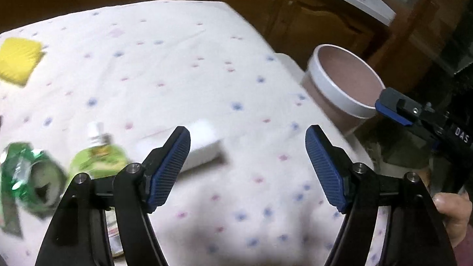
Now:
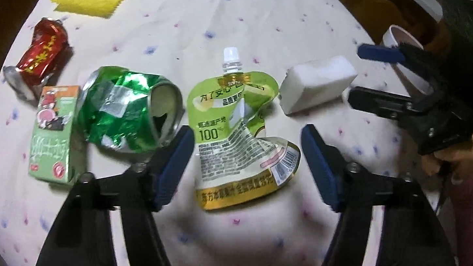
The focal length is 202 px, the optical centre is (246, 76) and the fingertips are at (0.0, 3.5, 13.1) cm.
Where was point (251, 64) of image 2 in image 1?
[123, 131]
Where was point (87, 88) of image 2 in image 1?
[2, 162]
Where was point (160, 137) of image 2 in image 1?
[46, 201]
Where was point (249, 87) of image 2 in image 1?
[101, 163]
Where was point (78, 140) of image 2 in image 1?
[8, 198]
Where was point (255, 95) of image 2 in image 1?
[105, 170]
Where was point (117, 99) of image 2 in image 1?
[23, 169]
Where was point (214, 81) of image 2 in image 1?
[86, 152]
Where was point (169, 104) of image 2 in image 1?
[51, 175]
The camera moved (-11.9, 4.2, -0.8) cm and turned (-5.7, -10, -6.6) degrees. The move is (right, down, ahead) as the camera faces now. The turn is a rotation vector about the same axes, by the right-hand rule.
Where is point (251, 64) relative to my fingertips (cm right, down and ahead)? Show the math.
In image 1: (123, 131)
Lens distortion: too large to triangulate
Estimated depth ≈ 23.4 cm
Right of the camera ≈ 0.7 cm
Down from the camera ≈ -1.5 cm
Offset = (right, down, depth) − fingertips = (0.7, -1.5, 23.4) − (0.0, 3.5, 13.1) = (0.7, -5.0, 10.3) cm
Would closing now pinch that exact spot? no
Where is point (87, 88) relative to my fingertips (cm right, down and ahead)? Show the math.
In image 1: (2, 162)
Lens distortion: too large to triangulate
Estimated depth ≈ 12.4 cm
Right of the camera ≈ -12.7 cm
Down from the camera ≈ 0.9 cm
Offset = (right, down, depth) − fingertips = (-12.7, 0.9, 12.4) − (0.0, 3.5, 13.1) = (-12.7, -2.6, -0.7) cm
Would closing now pinch that exact spot? no
